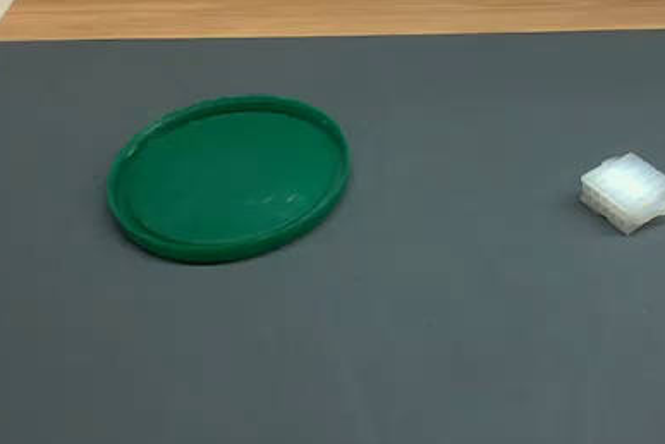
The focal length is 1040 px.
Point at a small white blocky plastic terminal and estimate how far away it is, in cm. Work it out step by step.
Pixel: (633, 193)
Edge pixels: (595, 168), (661, 215)
Apparent span = sqrt((661 - 595)**2 + (215 - 168)**2) = 81 px
Actual span ~ 2.9 cm
Distance from the camera = focal length * actual span / apparent span = 1040 * 2.9 / 81 = 37.2 cm
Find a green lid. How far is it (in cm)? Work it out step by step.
Pixel: (227, 179)
Edge pixels: (115, 216), (343, 140)
Apparent span = sqrt((343 - 115)**2 + (216 - 140)**2) = 240 px
Actual span ~ 8.7 cm
Distance from the camera = focal length * actual span / apparent span = 1040 * 8.7 / 240 = 37.7 cm
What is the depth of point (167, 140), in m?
0.408
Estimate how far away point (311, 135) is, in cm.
40.8
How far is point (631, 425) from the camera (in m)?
0.306
